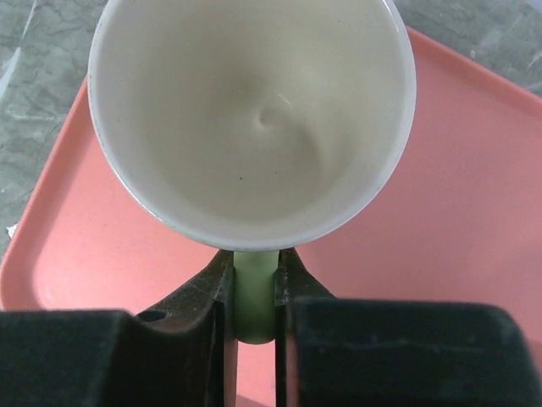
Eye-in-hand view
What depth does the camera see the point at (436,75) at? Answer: about 198 mm
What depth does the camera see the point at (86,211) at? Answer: about 186 mm
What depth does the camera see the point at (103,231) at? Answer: about 187 mm
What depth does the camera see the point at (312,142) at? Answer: about 135 mm
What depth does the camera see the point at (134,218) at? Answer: about 188 mm
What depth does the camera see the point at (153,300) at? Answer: about 191 mm
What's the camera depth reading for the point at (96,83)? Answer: about 88 mm
